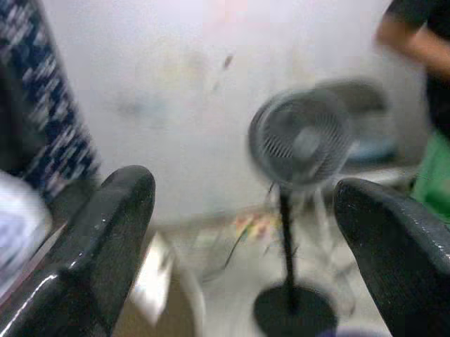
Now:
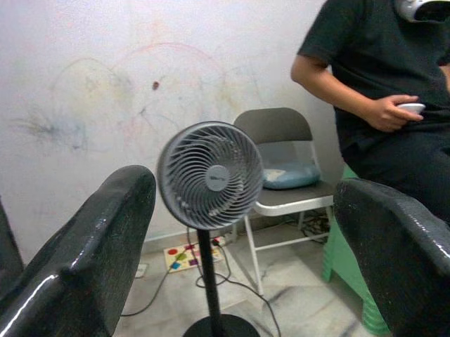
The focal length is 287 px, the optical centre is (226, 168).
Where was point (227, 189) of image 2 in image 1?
[312, 156]
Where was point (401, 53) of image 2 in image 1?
out of view
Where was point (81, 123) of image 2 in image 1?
[162, 100]
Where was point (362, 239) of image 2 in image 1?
on the gripper
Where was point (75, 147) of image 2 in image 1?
[156, 123]
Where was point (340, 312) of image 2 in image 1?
hidden
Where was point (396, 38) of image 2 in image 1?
out of view
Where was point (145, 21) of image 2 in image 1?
out of view
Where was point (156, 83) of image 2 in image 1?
[229, 59]
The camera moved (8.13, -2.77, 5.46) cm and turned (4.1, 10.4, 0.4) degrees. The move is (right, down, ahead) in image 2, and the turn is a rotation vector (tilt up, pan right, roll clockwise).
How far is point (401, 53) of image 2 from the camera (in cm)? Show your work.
Match in image 1: out of view, so can't triangulate
Estimated depth ≈ 83.8 cm
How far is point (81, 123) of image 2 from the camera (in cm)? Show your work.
Match in image 1: (162, 100)
Lens distortion: small
Corrected for the turn = (162, 100) rotated by (-4.1, -10.4, -0.4) degrees = (105, 119)
Disparity in x = 105 − 81 = 24 px
Pixels from centre = 105 − 226 = -121 px
Depth = (focal length × move right − pixels from centre × move ahead) ÷ disparity = (287 × 8.13 − (-121) × 5.46) ÷ 24 = (2333.31 − (-660.66)) ÷ 24 = 2993.97 ÷ 24 = 124.7 cm
